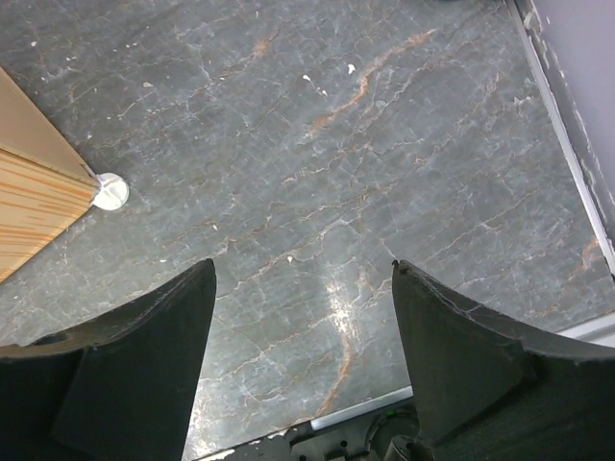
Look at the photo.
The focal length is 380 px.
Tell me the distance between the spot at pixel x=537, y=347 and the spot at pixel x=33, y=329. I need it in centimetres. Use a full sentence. Measured in 3D, the distance from the spot at pixel x=537, y=347 to the spot at pixel x=33, y=329 is 42.2 cm.
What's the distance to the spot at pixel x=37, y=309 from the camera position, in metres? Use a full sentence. Looking through the camera, the spot at pixel x=37, y=309 is about 0.355 m away.
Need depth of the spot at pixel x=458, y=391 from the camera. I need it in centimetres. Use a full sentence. The spot at pixel x=458, y=391 is at a depth of 8.7 cm.
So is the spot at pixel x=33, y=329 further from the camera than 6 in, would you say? Yep.
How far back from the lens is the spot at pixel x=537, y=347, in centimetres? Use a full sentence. The z-distance from the camera to the spot at pixel x=537, y=347 is 6.8 cm.
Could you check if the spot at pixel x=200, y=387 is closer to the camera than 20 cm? Nope.
